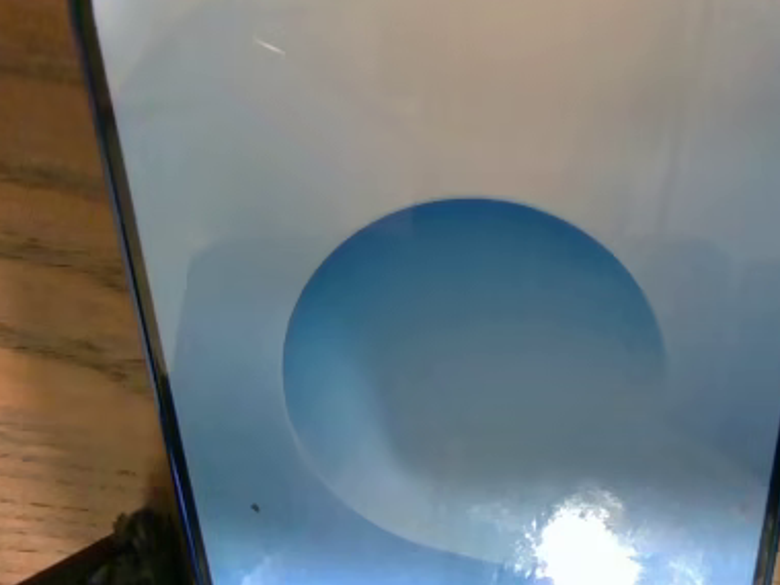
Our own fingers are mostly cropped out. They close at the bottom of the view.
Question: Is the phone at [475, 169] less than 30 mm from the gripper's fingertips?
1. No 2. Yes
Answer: 1

